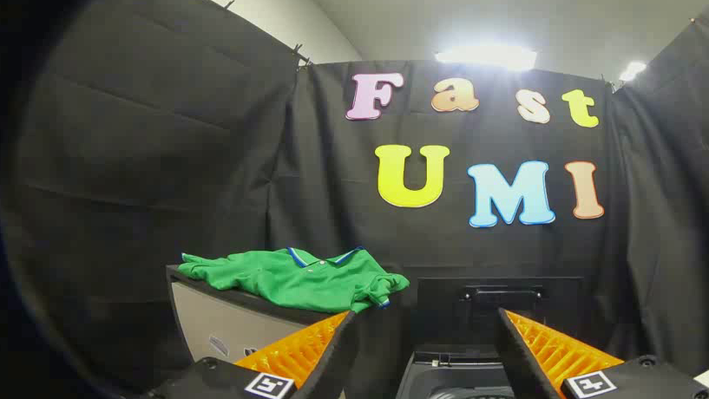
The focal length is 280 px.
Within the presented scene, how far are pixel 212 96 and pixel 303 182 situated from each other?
0.60 meters

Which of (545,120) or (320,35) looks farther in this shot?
(320,35)

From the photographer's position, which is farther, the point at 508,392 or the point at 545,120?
the point at 545,120

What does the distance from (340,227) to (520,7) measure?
2336 mm

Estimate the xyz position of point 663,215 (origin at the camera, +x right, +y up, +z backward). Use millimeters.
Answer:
(1221, -72, -627)

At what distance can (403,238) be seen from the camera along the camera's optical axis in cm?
112.4

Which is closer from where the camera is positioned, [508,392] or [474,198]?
[508,392]

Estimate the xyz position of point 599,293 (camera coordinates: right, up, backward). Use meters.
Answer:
(1.037, -0.494, -0.834)

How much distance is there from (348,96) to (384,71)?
0.26 meters

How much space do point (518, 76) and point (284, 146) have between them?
1.23m

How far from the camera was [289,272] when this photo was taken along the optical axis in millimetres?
475

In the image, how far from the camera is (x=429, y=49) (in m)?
2.32

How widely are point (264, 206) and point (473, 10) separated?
226.7 cm

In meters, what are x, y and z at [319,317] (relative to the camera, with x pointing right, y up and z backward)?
(-0.051, -0.165, -0.324)

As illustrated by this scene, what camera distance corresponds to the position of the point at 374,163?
1.24m

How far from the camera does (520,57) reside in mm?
2047

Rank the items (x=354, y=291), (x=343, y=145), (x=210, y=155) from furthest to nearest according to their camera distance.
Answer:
(x=343, y=145)
(x=210, y=155)
(x=354, y=291)

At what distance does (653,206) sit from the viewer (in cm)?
68.2

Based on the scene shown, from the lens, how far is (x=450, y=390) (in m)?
0.45

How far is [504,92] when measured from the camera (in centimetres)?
114.9

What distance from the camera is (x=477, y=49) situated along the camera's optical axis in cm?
218.0

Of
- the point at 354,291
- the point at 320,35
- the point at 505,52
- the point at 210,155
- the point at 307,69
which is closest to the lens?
the point at 354,291

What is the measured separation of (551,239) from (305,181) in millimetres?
1065
